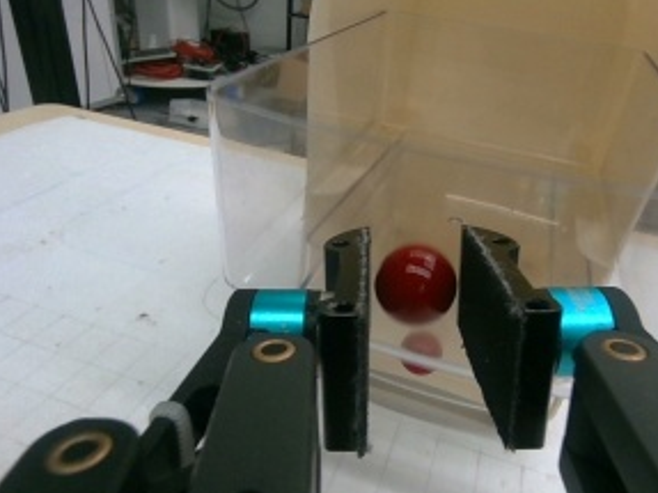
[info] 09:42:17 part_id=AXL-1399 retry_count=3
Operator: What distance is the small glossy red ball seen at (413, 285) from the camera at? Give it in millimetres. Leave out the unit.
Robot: 97
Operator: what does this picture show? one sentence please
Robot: a black robot gripper with teal accents is reaching toward a shiny red ball in a clear plastic bin on a white tabletop.
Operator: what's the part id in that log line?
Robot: the part id is AXL-1399.
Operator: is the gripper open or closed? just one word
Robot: open
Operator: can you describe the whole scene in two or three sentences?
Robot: two black gripper fingers with teal parts are in the foreground, with a glossy red ball visible between them. behind them a clear plastic container sits on a white surface marked with faint grid lines, with a tan panel behind it. in the background there's a cluttered area with some red and dark items.
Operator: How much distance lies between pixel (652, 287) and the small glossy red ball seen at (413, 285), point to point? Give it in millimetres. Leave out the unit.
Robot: 47
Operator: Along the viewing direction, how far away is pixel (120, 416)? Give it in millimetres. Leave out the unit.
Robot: 231
